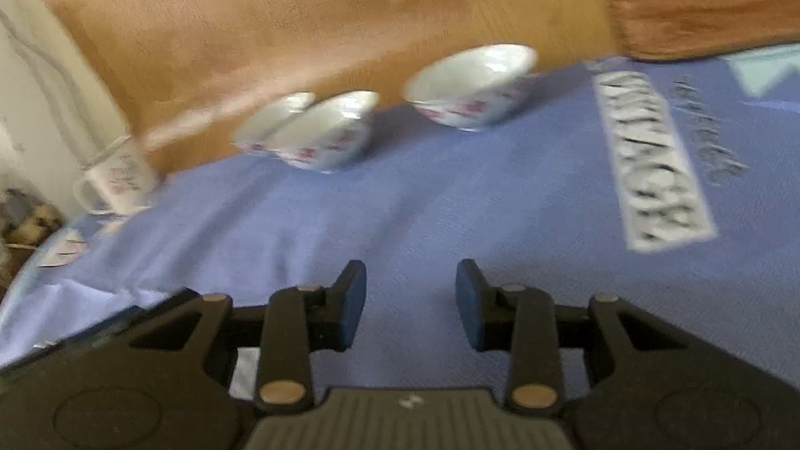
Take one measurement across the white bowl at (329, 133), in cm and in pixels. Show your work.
Actual span ~ 7.8 cm
Edge pixels: (286, 161), (376, 104)
Apparent span = sqrt((376 - 286)**2 + (161 - 104)**2) = 107 px
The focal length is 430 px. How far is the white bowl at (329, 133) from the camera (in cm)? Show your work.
Depth = focal length * actual span / apparent span = 430 * 7.8 / 107 = 31.3 cm
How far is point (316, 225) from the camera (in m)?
0.260
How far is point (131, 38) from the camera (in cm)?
49.2
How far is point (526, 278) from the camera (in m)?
0.158
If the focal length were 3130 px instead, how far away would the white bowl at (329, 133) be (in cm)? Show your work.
Depth = focal length * actual span / apparent span = 3130 * 7.8 / 107 = 228.2 cm
